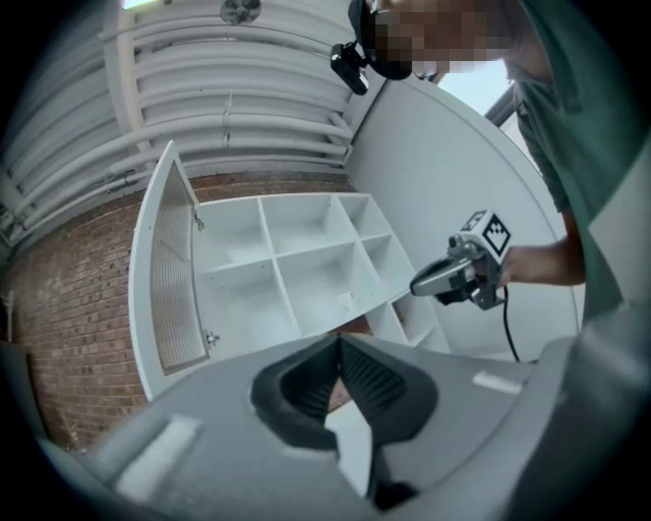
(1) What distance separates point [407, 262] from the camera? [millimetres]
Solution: roughly 886 mm
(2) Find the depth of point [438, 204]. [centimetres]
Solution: roughly 98.1 cm
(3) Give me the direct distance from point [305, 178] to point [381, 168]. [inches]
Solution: roughly 28.9 in
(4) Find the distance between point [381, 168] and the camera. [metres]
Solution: roughly 1.301 m
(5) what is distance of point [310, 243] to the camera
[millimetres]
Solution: roughly 955 mm
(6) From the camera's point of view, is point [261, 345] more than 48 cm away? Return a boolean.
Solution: true
